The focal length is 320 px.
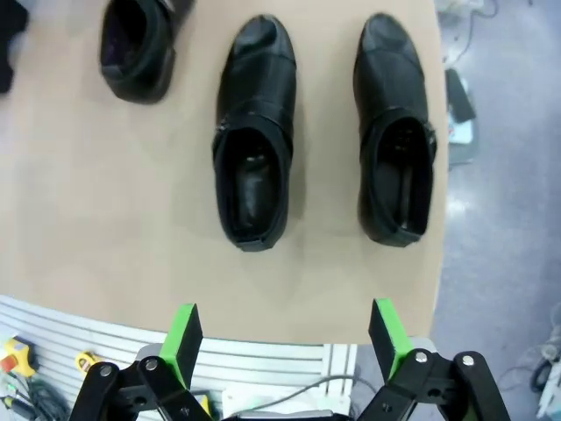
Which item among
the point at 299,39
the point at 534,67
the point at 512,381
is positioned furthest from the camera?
the point at 512,381

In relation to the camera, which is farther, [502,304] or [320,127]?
[502,304]

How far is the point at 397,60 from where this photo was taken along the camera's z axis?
0.301 metres

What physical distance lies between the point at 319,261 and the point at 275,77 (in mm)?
213

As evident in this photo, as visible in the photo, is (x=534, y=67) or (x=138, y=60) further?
(x=534, y=67)

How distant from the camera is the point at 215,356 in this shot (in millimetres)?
543

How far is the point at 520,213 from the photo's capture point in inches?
47.23

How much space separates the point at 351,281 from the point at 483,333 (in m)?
1.360

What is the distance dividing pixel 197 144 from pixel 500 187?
1369 millimetres

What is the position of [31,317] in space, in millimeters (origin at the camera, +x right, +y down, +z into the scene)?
(-600, 239, 572)

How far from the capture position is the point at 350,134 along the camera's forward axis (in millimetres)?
357

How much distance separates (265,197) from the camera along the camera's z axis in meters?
0.341

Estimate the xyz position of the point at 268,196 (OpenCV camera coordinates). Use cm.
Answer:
(-1.2, -2.3, 34.0)

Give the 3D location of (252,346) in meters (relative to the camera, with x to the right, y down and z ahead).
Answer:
(-0.050, 0.227, 0.536)

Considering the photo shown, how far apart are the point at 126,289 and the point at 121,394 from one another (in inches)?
13.89

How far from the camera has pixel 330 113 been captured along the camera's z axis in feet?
1.168

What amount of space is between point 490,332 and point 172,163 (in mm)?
1601

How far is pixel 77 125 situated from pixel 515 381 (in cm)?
217.1

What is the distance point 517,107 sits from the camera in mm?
1157

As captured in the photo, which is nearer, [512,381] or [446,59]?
[446,59]

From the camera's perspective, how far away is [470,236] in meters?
1.222

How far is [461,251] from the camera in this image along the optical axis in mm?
1230

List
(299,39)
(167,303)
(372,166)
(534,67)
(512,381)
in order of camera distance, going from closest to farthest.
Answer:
(372,166) < (299,39) < (167,303) < (534,67) < (512,381)
